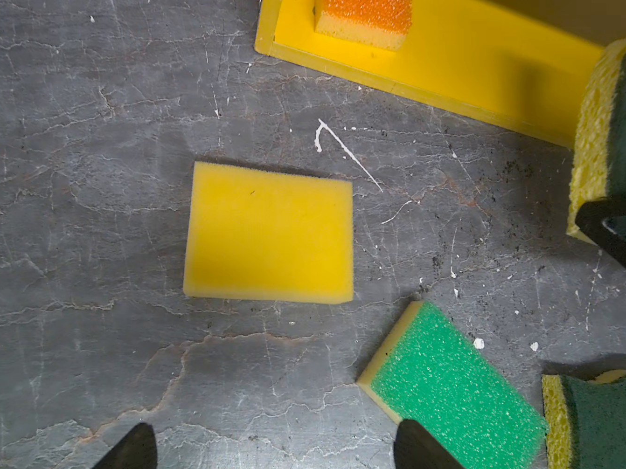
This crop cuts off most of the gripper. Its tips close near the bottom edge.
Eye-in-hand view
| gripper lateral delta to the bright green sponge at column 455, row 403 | Right: 4.6 inches. |
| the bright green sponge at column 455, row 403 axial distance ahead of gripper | 3.1 inches. |
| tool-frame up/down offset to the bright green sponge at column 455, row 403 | Down: 3.0 inches. |
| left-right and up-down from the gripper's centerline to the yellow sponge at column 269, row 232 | Left: 0.1 inches, up: 0.9 inches. |
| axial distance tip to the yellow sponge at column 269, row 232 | 4.3 inches. |
